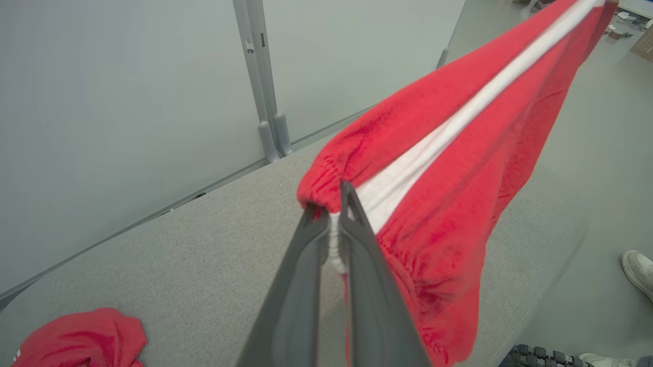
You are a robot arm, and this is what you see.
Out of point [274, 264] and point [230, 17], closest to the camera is point [274, 264].
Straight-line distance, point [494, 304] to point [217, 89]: 28.0 inches.
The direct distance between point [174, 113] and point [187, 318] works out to 17.8 inches.
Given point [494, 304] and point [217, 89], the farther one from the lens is point [217, 89].
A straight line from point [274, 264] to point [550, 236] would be 19.4 inches long.
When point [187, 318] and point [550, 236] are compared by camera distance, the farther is point [550, 236].
